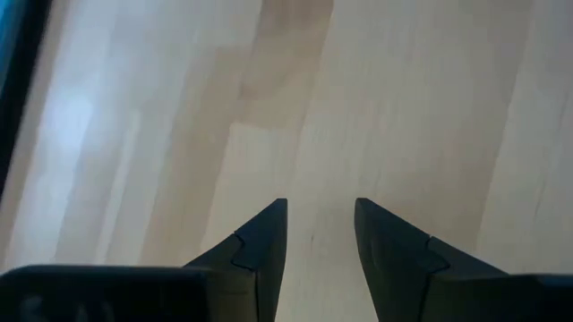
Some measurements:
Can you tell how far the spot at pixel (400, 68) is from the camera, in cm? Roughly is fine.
around 15 centimeters
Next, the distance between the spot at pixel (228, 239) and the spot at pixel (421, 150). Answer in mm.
around 104 millimeters
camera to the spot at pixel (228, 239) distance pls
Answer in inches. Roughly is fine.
around 3 inches
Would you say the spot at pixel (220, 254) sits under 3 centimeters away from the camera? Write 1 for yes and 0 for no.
0
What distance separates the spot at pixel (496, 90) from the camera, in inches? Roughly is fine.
around 5 inches
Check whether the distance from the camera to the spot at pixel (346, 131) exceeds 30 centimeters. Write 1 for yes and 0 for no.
0
